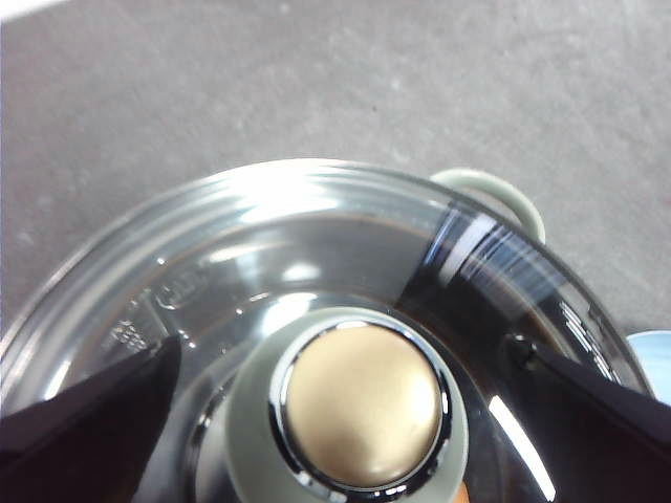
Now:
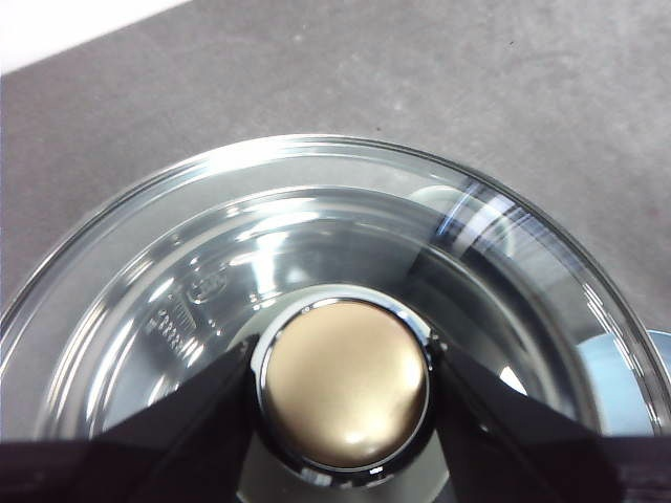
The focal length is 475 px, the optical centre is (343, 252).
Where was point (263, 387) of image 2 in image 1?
moved
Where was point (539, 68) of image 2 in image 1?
[545, 47]
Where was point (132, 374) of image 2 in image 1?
hidden
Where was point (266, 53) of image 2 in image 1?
[249, 24]
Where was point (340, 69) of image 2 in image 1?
[331, 43]
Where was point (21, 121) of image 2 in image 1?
out of view
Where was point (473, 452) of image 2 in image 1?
on the gripper
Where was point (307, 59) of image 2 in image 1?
[295, 31]
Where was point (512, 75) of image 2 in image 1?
[516, 54]
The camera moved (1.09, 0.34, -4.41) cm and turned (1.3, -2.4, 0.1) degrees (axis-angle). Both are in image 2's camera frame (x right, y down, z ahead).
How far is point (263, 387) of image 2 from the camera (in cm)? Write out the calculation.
In image 1: it moved, so can't triangulate
Estimated depth: about 10.6 cm
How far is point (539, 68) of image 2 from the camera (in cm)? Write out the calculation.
In image 1: (545, 47)
Lens distortion: small
Without the rotation = (545, 47) rotated by (-1.3, 2.4, -0.1) degrees = (567, 56)
Shift in x = 567 - 539 = 28 px
Pixels from centre = 567 - 343 = 224 px
Depth = (focal length * move right - pixels from centre * move ahead) / shift = (475 * 1.09 - 224 * (-4.41)) / 28 = (517.75 - (-987.84)) / 28 = 1505.59 / 28 = 53.8 cm
